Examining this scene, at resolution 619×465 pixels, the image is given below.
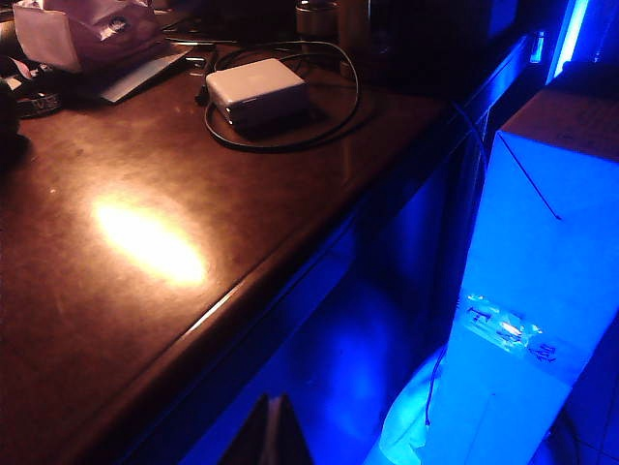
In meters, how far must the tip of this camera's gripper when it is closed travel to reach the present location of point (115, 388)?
0.148

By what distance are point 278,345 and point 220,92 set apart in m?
0.249

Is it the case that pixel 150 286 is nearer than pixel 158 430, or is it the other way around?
pixel 158 430

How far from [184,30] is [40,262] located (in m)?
0.487

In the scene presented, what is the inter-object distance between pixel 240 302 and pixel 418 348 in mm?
766

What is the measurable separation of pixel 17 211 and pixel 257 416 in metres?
0.328

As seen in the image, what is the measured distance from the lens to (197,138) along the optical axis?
405 mm

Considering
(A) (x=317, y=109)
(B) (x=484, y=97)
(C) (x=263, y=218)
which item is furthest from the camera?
(B) (x=484, y=97)

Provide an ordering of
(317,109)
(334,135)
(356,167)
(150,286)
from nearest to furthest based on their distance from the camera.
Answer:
(150,286) < (356,167) < (334,135) < (317,109)

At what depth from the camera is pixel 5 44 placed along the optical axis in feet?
1.839

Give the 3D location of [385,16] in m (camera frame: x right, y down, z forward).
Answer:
(0.069, -0.210, 0.435)

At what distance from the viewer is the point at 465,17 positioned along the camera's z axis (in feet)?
1.622

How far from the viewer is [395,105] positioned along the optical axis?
427 mm

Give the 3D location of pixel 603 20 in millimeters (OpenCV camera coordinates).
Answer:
(377, -275, 573)

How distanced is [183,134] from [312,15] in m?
0.209

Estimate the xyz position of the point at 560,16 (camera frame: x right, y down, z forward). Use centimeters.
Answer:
(31.8, -27.7, 57.0)

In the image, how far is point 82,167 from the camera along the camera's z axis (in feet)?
1.243

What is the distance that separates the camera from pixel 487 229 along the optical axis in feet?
1.176

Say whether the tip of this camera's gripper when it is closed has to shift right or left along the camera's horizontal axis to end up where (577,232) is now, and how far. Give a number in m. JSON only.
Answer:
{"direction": "right", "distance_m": 0.193}

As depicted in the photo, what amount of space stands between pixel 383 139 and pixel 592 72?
18.8 cm

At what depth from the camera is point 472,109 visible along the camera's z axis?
45.7 centimetres

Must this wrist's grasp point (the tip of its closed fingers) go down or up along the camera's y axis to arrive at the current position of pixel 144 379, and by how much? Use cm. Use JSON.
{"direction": "down", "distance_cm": 3.4}

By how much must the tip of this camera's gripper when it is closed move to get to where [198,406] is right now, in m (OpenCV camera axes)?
(-0.052, 0.055, 0.137)

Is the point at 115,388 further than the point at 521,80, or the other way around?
the point at 521,80

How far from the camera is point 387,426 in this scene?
0.836m

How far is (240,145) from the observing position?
1.252ft

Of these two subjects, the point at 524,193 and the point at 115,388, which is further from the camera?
the point at 524,193
